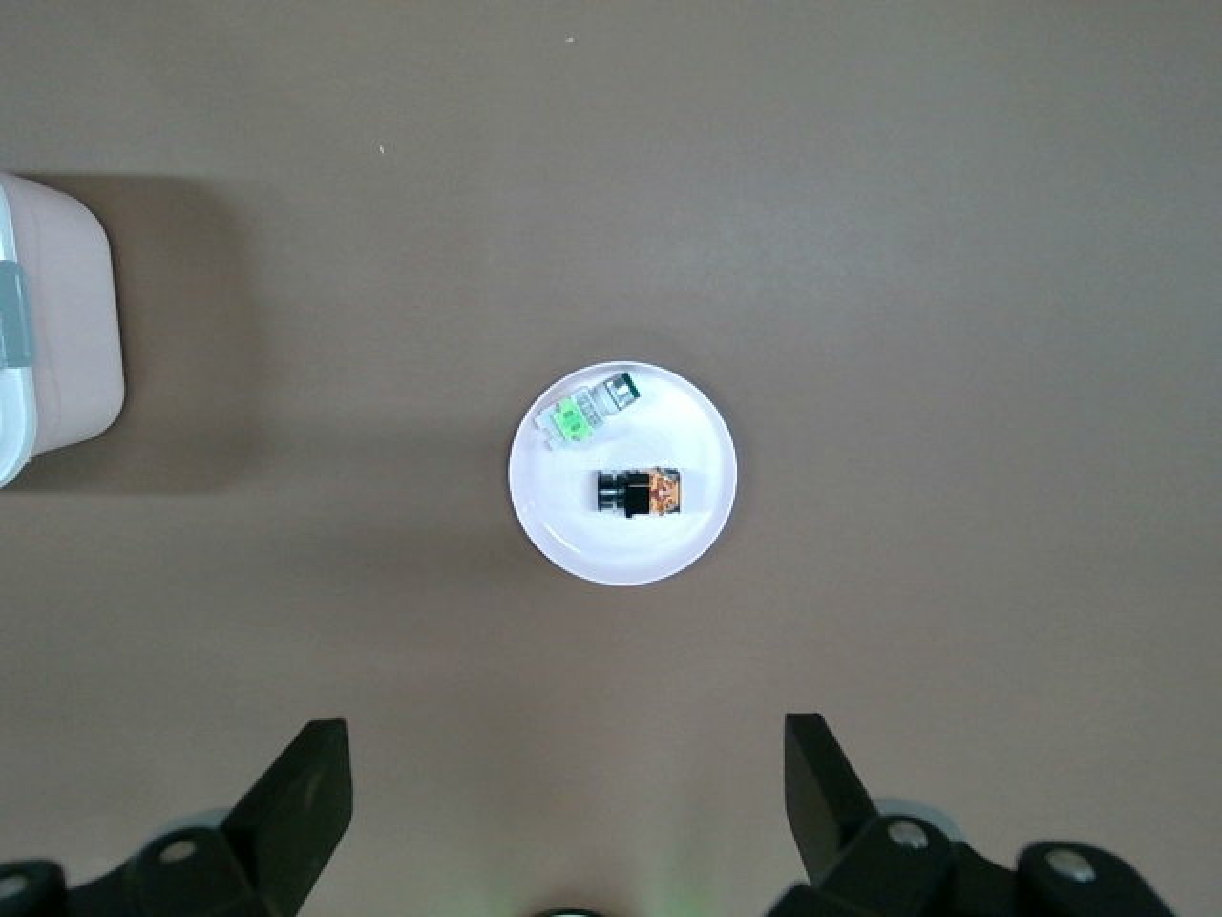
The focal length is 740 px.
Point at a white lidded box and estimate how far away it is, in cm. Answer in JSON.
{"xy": [58, 325], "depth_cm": 51.2}
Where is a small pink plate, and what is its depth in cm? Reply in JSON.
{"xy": [631, 551], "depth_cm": 62.5}
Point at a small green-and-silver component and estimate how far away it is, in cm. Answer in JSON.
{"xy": [583, 417], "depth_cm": 57.9}
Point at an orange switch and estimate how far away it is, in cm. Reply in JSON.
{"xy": [638, 493], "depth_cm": 60.3}
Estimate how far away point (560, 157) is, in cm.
57.3
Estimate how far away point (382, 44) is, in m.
0.560
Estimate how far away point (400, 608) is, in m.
0.640
